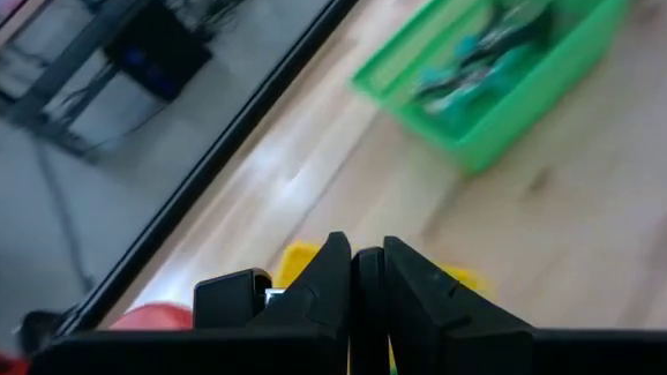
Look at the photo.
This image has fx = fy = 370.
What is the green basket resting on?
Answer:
The green basket is on the light wooden tabletop.
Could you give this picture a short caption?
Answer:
A black gripper hovers over a pale wooden tabletop with a bright container and a few colourful items on it.
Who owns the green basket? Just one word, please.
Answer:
Unknown
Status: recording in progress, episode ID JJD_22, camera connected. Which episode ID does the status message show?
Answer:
The episode ID is JJD_22.
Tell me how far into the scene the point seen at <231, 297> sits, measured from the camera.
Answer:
Maybe 120 mm.
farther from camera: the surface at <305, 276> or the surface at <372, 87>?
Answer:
Looks like the surface at <372, 87>.
